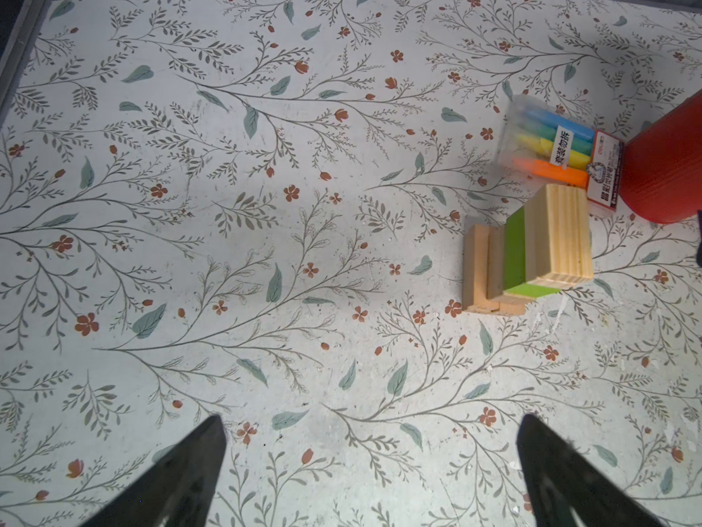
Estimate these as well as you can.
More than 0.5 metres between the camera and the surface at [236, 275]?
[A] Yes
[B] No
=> B
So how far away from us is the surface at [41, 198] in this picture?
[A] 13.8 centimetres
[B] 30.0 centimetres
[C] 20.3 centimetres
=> B
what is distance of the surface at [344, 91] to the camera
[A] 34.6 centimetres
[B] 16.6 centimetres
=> A
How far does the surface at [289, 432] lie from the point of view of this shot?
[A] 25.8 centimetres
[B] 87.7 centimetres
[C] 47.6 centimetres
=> A
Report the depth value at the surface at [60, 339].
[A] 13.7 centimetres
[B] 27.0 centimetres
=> B
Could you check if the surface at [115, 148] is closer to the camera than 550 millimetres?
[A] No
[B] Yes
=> B
